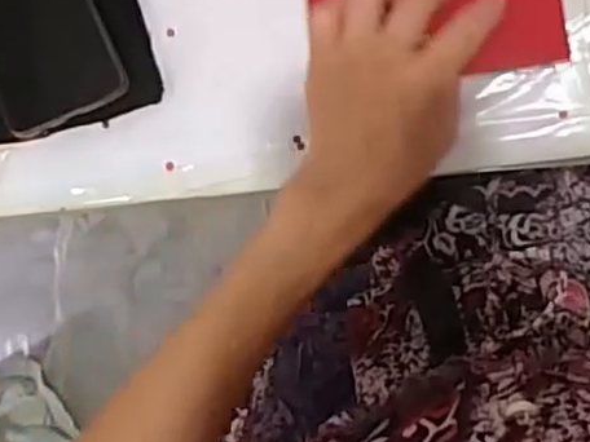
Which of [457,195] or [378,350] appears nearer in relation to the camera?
[378,350]

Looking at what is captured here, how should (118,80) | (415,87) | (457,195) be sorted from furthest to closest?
1. (457,195)
2. (118,80)
3. (415,87)

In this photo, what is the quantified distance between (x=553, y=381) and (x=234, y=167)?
231 mm

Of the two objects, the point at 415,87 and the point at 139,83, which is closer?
the point at 415,87

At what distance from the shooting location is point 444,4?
40.8 centimetres

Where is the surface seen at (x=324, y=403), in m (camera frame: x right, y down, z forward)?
(0.018, 0.108, 0.491)

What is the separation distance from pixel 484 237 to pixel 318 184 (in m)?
0.21

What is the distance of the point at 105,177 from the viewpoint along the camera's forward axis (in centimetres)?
51.5

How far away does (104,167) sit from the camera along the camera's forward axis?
51.5cm

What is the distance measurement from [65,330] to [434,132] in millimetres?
1154

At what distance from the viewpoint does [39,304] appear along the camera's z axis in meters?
1.56

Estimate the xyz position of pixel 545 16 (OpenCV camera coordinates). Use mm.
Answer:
(137, -112, 424)

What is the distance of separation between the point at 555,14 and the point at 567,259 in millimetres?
192

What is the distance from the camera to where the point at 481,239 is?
1.864 feet

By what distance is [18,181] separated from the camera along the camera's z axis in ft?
1.72

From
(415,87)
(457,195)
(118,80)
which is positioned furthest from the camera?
(457,195)

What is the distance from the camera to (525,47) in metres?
0.42

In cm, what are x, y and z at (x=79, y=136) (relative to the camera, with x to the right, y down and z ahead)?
(-13.3, -5.4, 51.6)

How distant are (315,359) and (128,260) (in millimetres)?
961

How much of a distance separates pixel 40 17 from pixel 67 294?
100.0 cm

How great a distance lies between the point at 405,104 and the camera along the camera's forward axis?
38.5 centimetres

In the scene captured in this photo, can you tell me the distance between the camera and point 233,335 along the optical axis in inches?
15.88

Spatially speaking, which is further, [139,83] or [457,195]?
[457,195]
